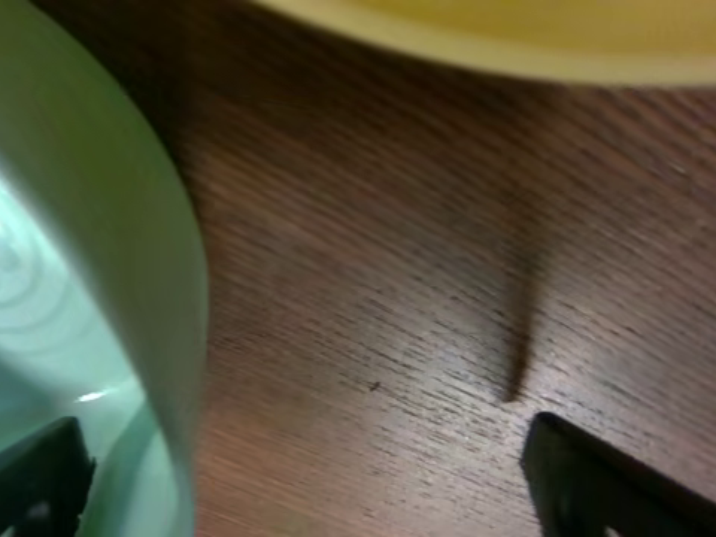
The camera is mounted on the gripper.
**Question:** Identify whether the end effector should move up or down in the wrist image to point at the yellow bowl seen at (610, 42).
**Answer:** up

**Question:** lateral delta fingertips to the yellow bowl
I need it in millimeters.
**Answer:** right 44

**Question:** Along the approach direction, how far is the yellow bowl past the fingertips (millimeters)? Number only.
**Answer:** 6

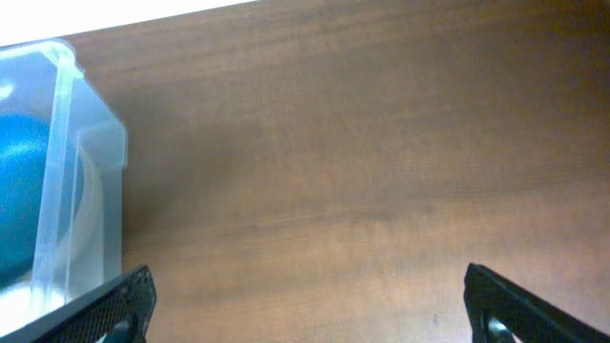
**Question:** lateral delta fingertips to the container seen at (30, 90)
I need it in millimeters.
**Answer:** left 319

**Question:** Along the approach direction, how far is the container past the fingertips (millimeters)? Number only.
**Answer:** 290

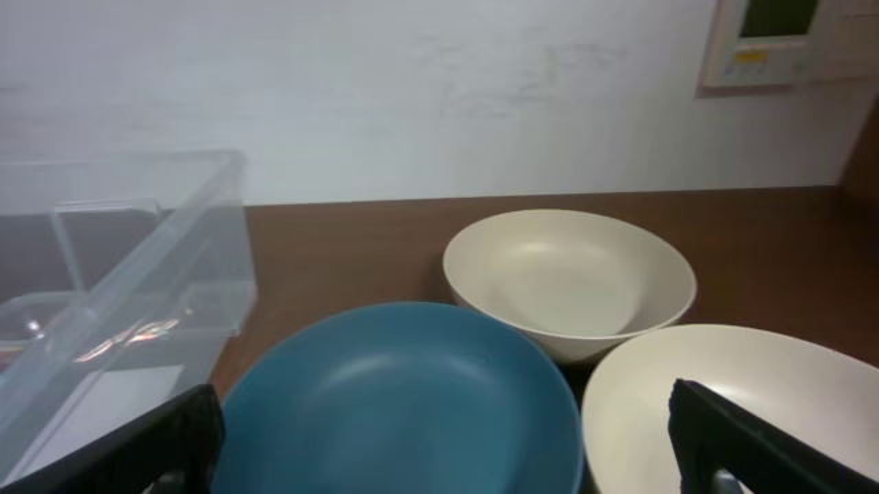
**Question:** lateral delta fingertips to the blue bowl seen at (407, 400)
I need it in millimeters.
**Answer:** left 21

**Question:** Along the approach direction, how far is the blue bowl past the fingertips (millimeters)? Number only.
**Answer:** 166

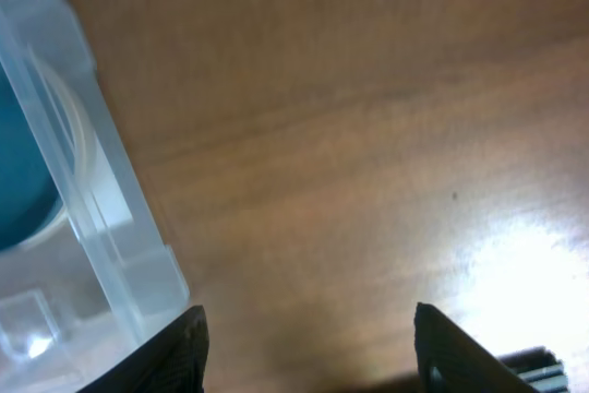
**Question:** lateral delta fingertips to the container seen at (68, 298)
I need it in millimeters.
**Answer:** left 280

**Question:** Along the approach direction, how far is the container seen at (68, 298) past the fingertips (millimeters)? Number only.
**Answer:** 253

